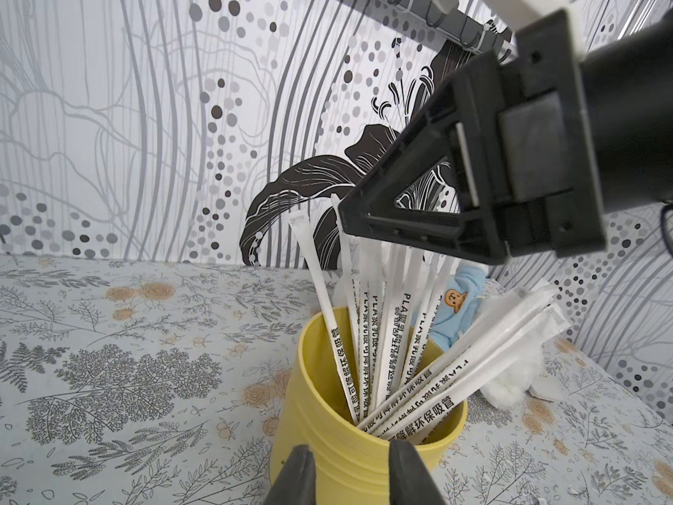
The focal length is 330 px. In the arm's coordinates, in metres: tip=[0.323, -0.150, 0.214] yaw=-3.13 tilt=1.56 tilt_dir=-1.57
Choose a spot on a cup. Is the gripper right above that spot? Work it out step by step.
Cup: at (315, 423)
Spot straight below the gripper: below the picture
Gap right in the picture ≈ 0.003 m
Gap up in the picture ≈ 0.061 m
Picture right, in the arm's axes = (cos(yaw), sin(yaw)) = (cos(-3.13), sin(-3.13)) = (-1.000, -0.012)
Picture up, in the arm's axes = (-sin(yaw), cos(yaw)) = (0.012, -1.000)
Move = gap right × picture right + gap up × picture up = 0.003 × (-1.000, -0.012) + 0.061 × (0.012, -1.000) = (-0.002, -0.061) m
Target = tip + move = (0.323, -0.150) + (-0.002, -0.061) = (0.321, -0.211) m
Distance to move = √((-0.002)² + (-0.061)²) = 0.061 m
Lined up (within 0.02 m)? 0.061 ≥ 0.02, so no
